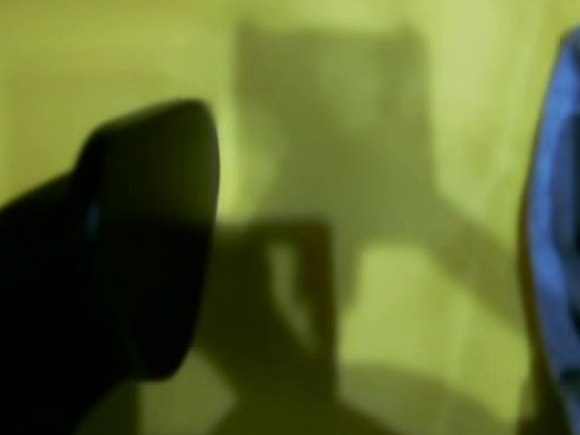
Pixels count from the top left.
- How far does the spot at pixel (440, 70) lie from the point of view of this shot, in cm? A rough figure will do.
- 13 cm
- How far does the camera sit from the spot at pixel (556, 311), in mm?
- 106 mm
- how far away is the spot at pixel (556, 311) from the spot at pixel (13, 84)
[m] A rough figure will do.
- 0.12 m
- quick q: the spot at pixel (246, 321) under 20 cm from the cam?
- yes
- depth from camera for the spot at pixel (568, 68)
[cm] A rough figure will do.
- 12 cm
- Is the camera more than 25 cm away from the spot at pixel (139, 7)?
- no
